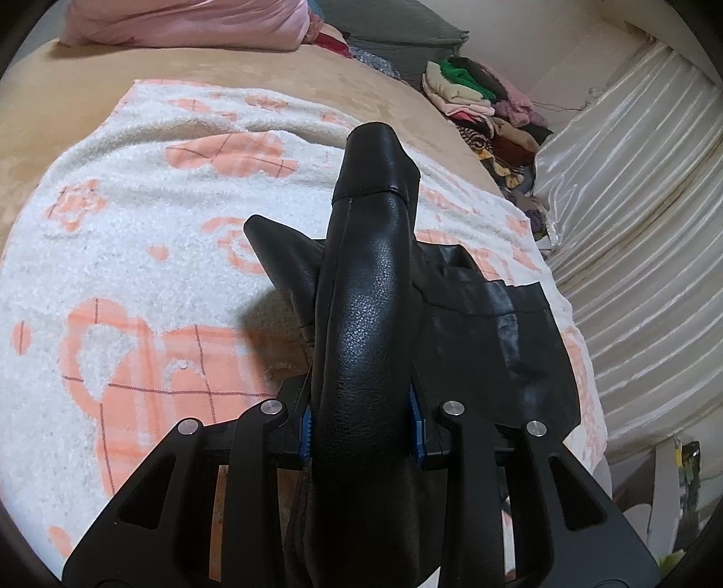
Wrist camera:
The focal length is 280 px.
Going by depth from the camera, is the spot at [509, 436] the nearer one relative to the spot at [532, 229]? Yes
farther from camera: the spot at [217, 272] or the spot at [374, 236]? spot at [217, 272]
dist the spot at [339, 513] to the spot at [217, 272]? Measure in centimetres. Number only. 17.5
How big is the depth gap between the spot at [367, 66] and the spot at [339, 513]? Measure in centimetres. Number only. 110.6
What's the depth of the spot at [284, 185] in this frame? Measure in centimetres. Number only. 27.5
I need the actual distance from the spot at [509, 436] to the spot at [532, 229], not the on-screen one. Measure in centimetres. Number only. 178.0
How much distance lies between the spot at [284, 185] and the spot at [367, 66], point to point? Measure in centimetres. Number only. 143.3
